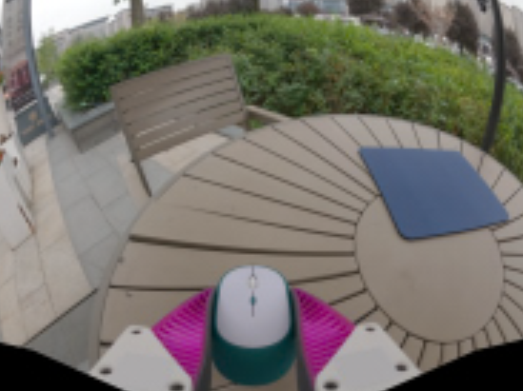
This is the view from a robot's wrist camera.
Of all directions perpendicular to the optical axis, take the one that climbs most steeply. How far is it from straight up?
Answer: approximately 39°
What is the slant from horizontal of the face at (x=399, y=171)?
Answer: approximately 1°
